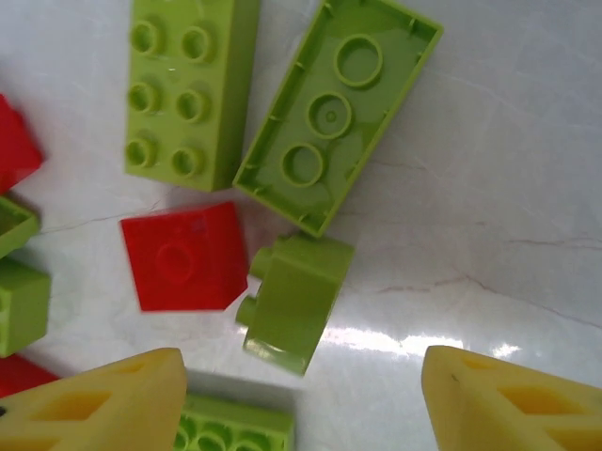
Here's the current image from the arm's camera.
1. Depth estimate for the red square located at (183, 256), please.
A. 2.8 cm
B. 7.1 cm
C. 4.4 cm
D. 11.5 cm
D
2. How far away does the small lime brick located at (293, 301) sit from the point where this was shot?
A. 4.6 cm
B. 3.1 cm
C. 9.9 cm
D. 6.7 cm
C
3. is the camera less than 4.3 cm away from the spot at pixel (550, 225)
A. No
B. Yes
A
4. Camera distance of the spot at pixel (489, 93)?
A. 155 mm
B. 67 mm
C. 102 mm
C
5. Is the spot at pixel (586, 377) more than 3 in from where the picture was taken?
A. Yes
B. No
A
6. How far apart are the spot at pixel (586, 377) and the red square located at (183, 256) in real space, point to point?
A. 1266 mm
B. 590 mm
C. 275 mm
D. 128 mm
D
